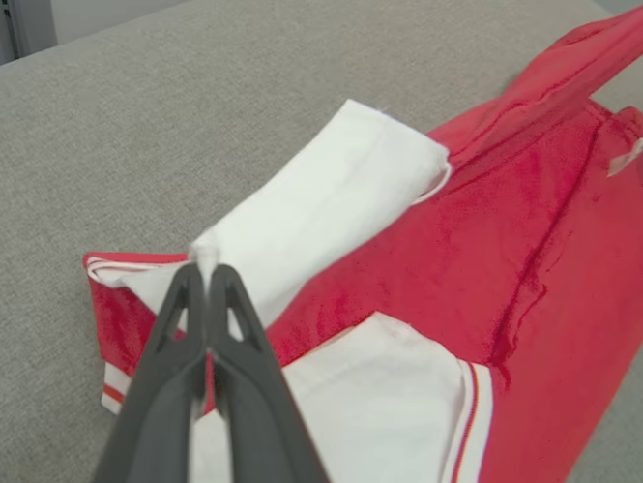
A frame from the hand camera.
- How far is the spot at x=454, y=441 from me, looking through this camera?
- 8.8 inches
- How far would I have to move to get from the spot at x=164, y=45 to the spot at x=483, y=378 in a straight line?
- 11.1 inches
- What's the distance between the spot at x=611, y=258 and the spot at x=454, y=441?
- 6.7 inches
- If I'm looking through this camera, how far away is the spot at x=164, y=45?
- 12.4 inches
